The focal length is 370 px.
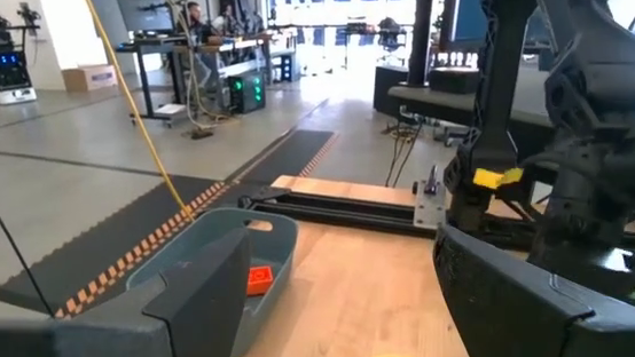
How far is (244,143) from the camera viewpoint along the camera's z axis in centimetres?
360.5

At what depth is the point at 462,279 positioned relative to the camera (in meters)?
0.089

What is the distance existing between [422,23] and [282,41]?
4.738 m

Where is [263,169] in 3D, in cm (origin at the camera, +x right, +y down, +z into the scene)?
(-44.2, -6.8, 299.4)

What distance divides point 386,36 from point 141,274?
5180 mm

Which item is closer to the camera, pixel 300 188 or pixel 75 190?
pixel 300 188

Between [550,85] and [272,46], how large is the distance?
17.880ft

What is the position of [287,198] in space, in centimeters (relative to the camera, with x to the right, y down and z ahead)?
(-5.9, 3.9, 71.7)

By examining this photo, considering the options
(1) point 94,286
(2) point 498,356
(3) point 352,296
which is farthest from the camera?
(1) point 94,286

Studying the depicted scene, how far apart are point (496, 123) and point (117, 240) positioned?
2099mm

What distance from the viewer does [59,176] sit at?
2881 millimetres

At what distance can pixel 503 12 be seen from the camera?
482 mm

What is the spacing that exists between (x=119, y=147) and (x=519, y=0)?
3759 mm

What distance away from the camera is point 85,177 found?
9.371ft

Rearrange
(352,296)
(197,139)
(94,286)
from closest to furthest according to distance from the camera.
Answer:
1. (352,296)
2. (94,286)
3. (197,139)

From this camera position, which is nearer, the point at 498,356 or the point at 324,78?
the point at 498,356

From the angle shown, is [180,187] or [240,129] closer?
[180,187]

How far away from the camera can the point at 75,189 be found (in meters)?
2.681

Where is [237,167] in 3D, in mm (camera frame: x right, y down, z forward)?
(-660, -89, 3052)

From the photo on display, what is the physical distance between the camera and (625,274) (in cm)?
28.1

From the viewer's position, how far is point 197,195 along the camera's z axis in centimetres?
258.7

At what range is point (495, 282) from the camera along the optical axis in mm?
76

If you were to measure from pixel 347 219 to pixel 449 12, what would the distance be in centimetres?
52.9
